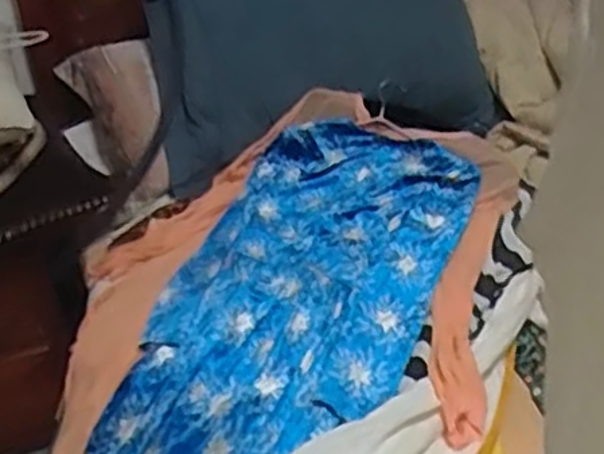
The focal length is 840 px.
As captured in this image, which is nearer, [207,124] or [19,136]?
[19,136]

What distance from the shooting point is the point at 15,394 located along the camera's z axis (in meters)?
1.786

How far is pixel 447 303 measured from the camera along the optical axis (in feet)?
4.257

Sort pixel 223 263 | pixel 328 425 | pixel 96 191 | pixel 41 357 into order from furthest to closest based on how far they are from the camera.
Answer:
pixel 41 357 > pixel 96 191 > pixel 223 263 > pixel 328 425

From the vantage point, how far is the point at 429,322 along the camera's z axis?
127.1cm

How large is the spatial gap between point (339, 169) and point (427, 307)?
0.350 metres

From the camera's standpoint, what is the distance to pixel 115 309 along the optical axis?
4.715ft

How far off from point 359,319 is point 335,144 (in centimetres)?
42.2

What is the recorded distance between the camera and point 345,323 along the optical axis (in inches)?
48.73

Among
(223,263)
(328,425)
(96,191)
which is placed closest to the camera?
(328,425)

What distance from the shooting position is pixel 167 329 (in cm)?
124.1

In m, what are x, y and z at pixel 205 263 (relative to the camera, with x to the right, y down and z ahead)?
(-0.157, 0.057, 1.370)

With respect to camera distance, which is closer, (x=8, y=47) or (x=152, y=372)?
(x=152, y=372)

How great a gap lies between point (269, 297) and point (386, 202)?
0.954 feet

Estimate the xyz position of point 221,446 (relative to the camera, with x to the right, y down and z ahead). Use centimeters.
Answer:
(-10.2, 27.4, 108.8)

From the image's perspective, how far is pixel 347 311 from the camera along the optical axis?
1254 mm

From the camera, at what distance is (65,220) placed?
5.102 feet

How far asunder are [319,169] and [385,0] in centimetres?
36.6

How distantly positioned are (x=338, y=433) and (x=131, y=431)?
28.4 centimetres

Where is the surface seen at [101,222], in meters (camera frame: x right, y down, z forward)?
(-0.375, -0.009, 1.577)

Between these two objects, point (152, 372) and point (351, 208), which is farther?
point (351, 208)

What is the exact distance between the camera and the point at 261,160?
5.118ft

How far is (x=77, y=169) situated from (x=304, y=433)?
0.691m
